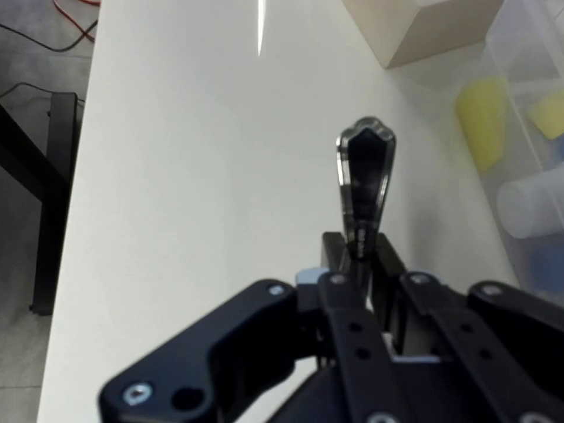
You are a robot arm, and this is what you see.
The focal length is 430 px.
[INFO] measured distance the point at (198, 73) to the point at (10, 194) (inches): 40.7
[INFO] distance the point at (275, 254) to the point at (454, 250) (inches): 4.8
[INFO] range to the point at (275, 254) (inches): 10.7
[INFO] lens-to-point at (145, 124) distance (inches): 11.4
